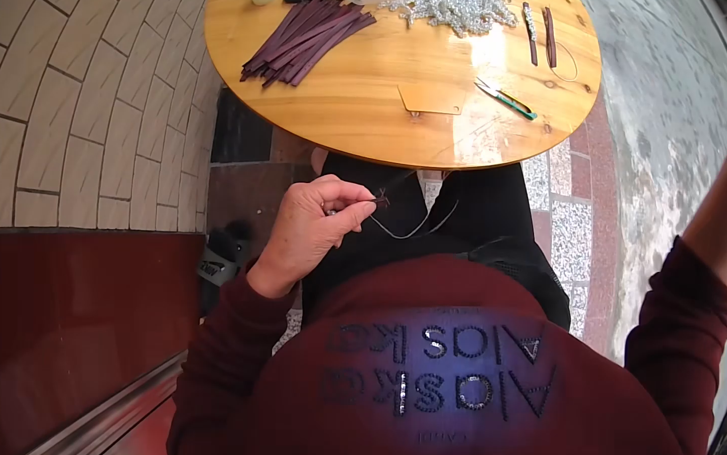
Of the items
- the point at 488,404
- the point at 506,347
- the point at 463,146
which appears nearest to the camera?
the point at 488,404

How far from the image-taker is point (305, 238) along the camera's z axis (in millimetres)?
259

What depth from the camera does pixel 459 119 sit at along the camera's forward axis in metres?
0.40

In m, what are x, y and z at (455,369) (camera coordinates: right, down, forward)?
(0.065, 0.099, 0.194)

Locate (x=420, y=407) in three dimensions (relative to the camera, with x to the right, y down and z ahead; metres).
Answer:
(0.037, 0.116, 0.174)

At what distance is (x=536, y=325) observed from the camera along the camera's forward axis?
20.1 centimetres

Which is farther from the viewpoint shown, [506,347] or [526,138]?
[526,138]

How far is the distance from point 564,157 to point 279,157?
980mm

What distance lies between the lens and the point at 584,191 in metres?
0.93

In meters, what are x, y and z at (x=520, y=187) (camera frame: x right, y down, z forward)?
(0.270, -0.075, 0.483)

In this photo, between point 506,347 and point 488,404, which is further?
point 506,347

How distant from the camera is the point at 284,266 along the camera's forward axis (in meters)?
0.26

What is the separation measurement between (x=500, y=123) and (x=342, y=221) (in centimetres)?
29.1

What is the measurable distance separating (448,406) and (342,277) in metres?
0.21

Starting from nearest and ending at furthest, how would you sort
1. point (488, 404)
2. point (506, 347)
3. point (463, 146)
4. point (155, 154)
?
point (488, 404), point (506, 347), point (463, 146), point (155, 154)

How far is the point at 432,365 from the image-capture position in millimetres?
198

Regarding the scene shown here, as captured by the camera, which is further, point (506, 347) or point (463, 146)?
point (463, 146)

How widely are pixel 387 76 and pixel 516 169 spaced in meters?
0.27

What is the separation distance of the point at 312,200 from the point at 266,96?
9.19 inches

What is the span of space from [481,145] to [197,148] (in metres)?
0.81

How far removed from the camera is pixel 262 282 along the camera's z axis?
0.26m

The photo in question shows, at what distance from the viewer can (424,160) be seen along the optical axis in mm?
398

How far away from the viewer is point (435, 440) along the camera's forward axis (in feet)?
0.51
